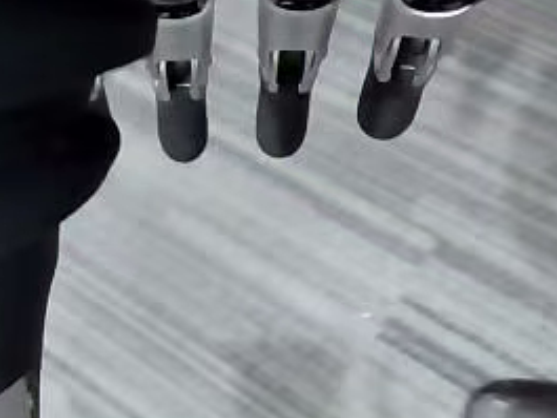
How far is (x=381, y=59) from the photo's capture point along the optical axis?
0.173m

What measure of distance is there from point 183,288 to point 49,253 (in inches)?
21.05

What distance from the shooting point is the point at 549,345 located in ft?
1.766

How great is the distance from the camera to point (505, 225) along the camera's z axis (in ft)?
1.832

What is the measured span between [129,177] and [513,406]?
1.311ft

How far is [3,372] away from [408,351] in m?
0.516

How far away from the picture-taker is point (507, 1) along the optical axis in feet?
1.919

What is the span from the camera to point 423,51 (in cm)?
16.5

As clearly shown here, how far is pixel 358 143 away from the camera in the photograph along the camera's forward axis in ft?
1.936

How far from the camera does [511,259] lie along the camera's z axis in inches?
21.80

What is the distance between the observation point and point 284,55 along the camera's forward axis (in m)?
0.175

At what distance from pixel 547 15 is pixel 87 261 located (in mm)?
460

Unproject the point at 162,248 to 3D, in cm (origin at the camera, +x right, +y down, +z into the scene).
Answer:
(-11.2, 3.8, 60.9)

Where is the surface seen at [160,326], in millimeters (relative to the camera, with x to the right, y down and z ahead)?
(-113, 113, 597)

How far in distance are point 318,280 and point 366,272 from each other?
4.3 centimetres

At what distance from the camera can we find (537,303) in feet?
1.788

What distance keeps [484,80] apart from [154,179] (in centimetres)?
30.4

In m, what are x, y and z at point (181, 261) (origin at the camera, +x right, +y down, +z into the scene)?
(-0.093, 0.050, 0.604)
